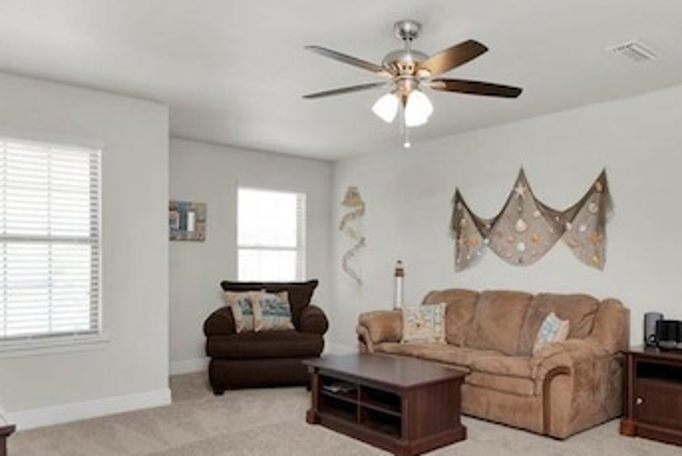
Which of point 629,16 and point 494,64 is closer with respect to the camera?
point 629,16

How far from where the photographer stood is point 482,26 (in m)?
3.14

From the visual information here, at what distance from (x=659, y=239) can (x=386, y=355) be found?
2.29 metres

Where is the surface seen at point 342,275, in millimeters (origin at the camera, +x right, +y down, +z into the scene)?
(63, 614, 7342)

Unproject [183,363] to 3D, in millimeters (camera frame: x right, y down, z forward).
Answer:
(-1642, 1466, 6428)

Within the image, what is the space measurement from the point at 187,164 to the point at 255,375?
8.26 feet

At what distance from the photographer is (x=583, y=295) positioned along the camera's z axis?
14.6ft

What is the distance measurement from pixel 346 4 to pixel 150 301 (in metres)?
3.08

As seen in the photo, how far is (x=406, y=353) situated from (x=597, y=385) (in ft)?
5.16

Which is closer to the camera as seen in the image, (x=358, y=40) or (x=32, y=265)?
(x=358, y=40)

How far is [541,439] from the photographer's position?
143 inches

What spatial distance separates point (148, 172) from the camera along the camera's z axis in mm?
4984

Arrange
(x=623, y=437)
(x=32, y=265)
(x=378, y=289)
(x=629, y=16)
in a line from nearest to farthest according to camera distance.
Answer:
(x=629, y=16)
(x=623, y=437)
(x=32, y=265)
(x=378, y=289)

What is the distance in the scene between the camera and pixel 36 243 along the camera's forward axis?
4.53 metres

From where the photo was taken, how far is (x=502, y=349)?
473 centimetres

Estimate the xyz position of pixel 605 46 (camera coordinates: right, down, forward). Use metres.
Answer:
(1.60, -1.09, 3.35)

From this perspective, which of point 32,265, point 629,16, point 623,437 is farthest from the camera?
point 32,265

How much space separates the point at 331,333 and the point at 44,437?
12.8 ft

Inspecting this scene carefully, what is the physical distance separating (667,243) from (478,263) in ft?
6.09

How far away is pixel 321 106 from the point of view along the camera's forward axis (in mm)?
4935

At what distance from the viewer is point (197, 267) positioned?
656 cm

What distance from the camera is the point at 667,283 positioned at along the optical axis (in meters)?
4.00

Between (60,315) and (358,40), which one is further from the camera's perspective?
(60,315)
